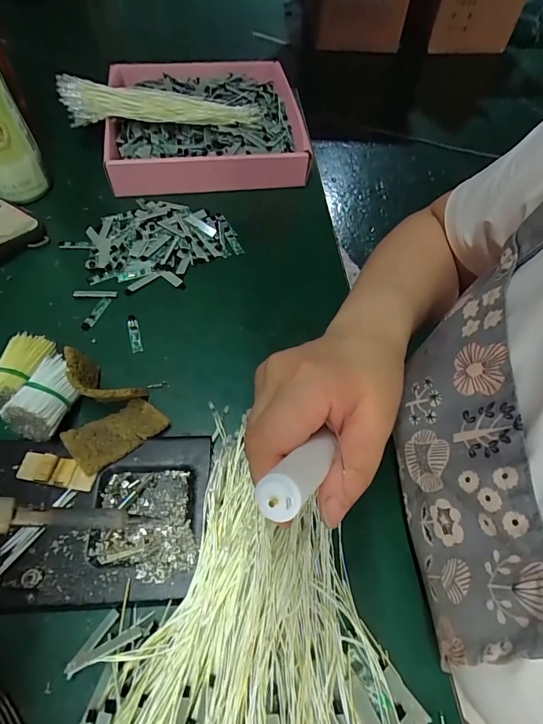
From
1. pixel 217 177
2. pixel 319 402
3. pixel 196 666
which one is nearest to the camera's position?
pixel 319 402

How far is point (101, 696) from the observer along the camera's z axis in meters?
0.212

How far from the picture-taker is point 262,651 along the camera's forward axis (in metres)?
0.216

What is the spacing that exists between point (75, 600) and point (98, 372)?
155 millimetres

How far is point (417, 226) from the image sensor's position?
1.196 ft

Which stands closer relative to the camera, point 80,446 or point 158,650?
point 158,650

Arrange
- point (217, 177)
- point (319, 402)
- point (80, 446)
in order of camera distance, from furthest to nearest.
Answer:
point (217, 177)
point (80, 446)
point (319, 402)

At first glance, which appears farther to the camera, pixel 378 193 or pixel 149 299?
pixel 378 193

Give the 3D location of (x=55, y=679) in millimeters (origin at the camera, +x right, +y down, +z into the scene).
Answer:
(-118, 173, 226)

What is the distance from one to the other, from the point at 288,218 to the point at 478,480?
364 mm

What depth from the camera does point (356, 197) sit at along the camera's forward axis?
184.3 cm

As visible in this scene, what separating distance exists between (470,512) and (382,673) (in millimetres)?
103

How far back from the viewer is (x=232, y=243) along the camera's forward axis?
41.3 cm

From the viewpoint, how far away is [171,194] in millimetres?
455

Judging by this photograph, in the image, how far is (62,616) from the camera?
24.2 cm

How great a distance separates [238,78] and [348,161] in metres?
1.680

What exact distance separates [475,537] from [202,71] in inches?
24.16

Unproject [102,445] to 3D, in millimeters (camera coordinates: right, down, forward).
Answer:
(-114, 56, 279)

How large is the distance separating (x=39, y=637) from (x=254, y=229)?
16.10 inches

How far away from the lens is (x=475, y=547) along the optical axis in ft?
0.679

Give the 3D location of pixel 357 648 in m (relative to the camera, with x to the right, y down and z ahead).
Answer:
(0.048, 0.161, 0.232)

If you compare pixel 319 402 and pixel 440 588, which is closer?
pixel 319 402

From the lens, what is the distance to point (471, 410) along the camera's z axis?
0.747ft
